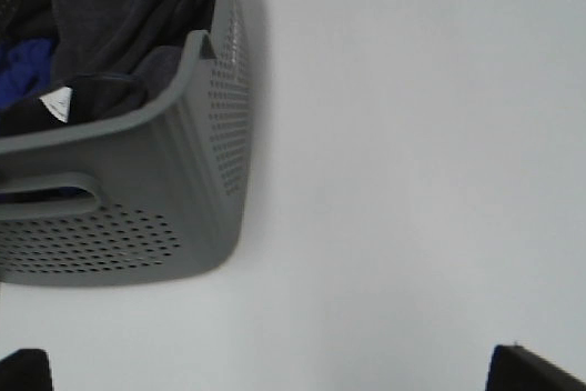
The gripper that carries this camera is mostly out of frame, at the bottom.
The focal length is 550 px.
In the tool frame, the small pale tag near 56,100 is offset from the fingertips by 6 inches left, 1 inch up and 13 inches forward.
